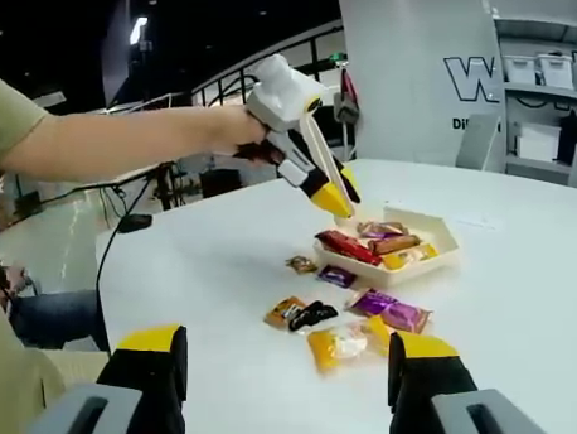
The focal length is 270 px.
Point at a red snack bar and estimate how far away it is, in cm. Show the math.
Pixel: (348, 245)
Edge pixels: (317, 233), (381, 260)
Size in pixels = √((381 − 317)² + (260 − 233)²) = 69 px
True size ≈ 9.5 cm
Depth = focal length × true size / size in pixels = 270 × 9.5 / 69 = 37.2 cm
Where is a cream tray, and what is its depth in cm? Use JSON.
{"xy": [439, 227], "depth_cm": 36.9}
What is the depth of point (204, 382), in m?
0.184
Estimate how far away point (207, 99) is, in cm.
476.2
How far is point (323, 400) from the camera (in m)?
0.161
